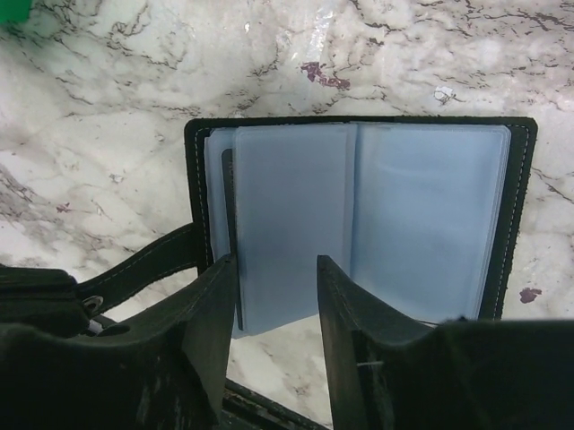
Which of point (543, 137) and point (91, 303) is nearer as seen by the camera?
point (91, 303)

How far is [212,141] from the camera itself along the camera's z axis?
5.37 inches

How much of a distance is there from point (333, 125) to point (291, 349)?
0.468 feet

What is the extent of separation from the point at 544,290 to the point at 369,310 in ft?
0.430

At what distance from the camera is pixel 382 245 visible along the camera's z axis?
0.177 metres

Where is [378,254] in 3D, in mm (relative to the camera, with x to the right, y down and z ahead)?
(45, 19, 179)

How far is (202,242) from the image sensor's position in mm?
149

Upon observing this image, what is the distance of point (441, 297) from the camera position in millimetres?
173

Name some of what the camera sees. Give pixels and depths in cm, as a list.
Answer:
- card holder [430,206]: 16.4 cm

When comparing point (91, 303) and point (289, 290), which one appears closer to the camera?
point (91, 303)

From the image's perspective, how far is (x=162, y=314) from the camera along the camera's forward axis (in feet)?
0.279

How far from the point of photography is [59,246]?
0.857 ft

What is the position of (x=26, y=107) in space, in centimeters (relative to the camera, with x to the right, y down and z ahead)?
(-17.5, -7.3, 23.1)

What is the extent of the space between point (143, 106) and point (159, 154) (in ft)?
0.094

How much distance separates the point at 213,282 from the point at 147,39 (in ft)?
0.502

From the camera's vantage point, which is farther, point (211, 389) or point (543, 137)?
point (543, 137)

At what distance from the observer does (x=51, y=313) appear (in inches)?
3.98

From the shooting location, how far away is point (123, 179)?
0.224 metres
